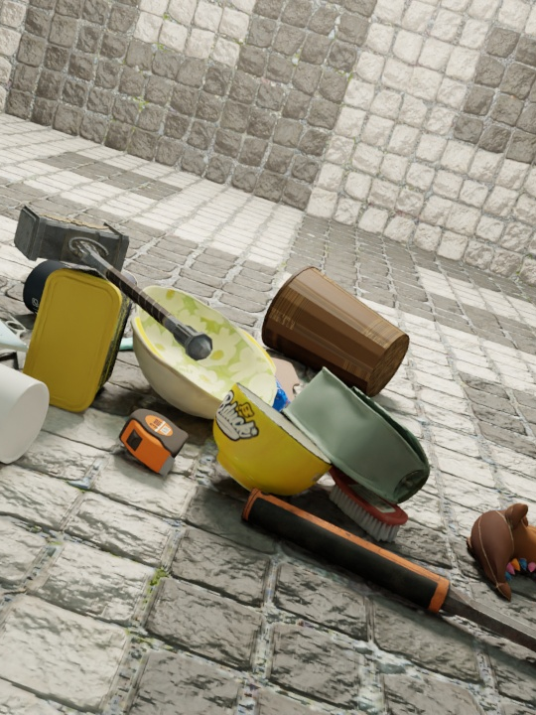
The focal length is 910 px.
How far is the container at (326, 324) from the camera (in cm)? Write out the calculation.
Edges: (273, 296), (393, 376)
Real span ~ 19.9 cm
Apparent span = sqrt((393 - 273)**2 + (376 - 296)**2) = 144 px
Depth = focal length * real span / apparent span = 910 * 19.9 / 144 = 125.8 cm
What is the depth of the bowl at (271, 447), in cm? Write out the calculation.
Edges: (219, 405), (308, 489)
Real span ~ 11.3 cm
Apparent span = sqrt((308 - 219)**2 + (489 - 405)**2) = 122 px
Depth = focal length * real span / apparent span = 910 * 11.3 / 122 = 84.3 cm
